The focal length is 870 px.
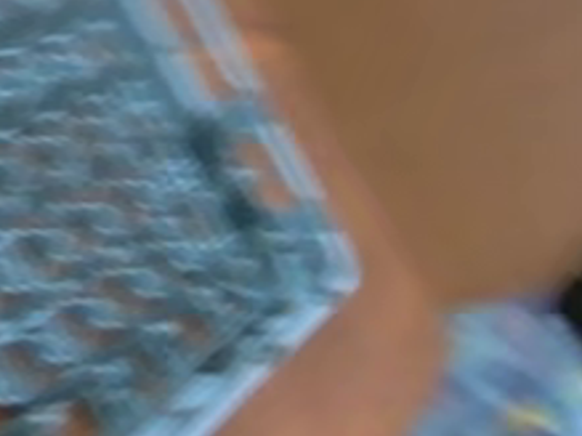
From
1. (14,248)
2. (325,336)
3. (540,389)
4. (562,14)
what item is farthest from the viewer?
(540,389)

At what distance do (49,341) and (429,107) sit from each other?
0.539 meters

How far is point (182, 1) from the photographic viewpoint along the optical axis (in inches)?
26.42

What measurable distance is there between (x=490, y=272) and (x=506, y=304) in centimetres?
4.4

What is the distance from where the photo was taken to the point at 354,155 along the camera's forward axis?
0.982 m

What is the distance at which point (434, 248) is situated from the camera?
992 mm

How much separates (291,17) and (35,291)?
1.735 ft

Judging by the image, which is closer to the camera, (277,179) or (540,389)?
(277,179)

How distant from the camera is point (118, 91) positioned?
0.669 metres

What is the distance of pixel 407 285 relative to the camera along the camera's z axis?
3.152 ft

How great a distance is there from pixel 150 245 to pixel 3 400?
181mm

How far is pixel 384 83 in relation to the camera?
0.949 m

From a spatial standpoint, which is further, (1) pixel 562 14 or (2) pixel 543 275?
(2) pixel 543 275

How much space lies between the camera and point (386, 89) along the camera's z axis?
95.0 centimetres

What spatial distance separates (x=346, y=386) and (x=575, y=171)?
31.9cm

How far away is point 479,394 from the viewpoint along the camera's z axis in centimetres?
104.3

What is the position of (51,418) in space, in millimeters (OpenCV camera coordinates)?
(-146, 123, 508)

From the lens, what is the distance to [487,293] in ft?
3.233

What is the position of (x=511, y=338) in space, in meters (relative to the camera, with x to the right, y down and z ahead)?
(0.243, 0.137, 1.001)

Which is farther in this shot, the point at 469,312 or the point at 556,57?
the point at 469,312

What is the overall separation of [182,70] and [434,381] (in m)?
0.442

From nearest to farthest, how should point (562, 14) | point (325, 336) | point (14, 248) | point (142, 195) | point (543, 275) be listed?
point (14, 248), point (142, 195), point (325, 336), point (562, 14), point (543, 275)

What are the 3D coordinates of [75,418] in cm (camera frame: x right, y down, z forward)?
(-13.5, 12.6, 52.3)
